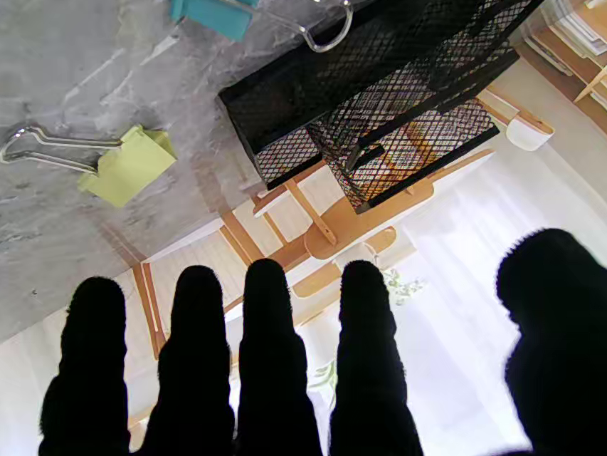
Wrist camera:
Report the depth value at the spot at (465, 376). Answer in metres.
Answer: 0.434 metres from the camera.
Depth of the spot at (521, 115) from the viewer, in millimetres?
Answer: Looks like 525 millimetres.
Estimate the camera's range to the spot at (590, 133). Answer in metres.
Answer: It's roughly 0.511 metres from the lens.
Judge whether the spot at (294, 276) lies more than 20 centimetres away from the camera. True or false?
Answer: true
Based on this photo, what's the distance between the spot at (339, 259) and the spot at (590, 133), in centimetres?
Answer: Straight line: 36.0 centimetres.
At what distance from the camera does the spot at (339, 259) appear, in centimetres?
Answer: It's about 48.5 centimetres away.
